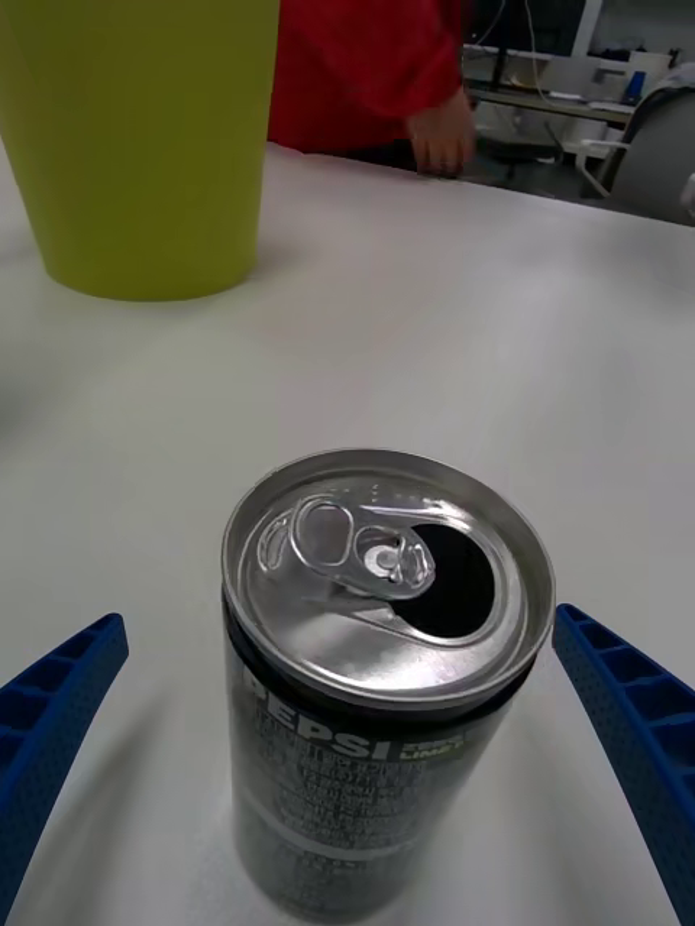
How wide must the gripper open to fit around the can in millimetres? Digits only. 47
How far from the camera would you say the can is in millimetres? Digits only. 80
